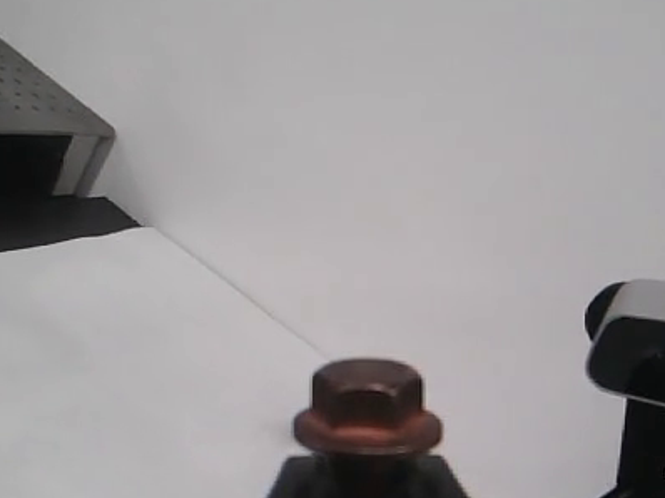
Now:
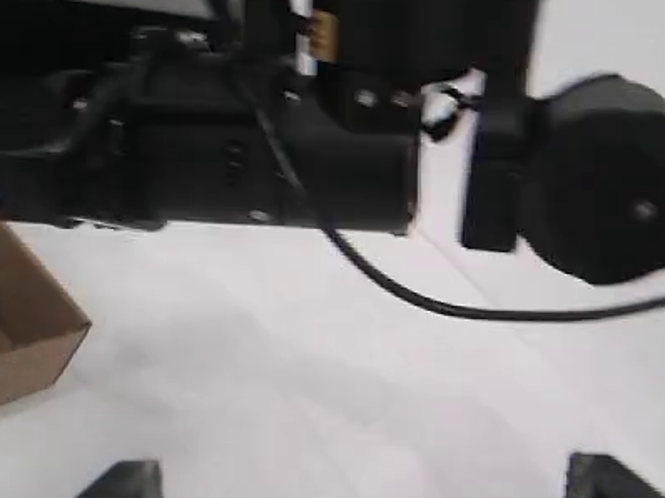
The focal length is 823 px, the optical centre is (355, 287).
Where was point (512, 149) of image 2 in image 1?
moved
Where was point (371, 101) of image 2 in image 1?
moved
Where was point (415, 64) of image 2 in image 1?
moved
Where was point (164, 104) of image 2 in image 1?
moved
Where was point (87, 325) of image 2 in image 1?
out of view
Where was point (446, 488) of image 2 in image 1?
out of view
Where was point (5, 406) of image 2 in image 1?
out of view
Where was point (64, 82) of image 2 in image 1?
moved
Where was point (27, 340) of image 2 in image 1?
out of view
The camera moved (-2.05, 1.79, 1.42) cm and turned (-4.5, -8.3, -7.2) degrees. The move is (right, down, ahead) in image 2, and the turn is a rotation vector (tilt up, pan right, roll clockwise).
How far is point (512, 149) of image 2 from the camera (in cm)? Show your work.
In image 1: it moved, so can't triangulate
Depth ≈ 27.9 cm
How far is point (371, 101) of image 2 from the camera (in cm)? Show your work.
In image 1: it moved, so can't triangulate
Depth ≈ 26.9 cm
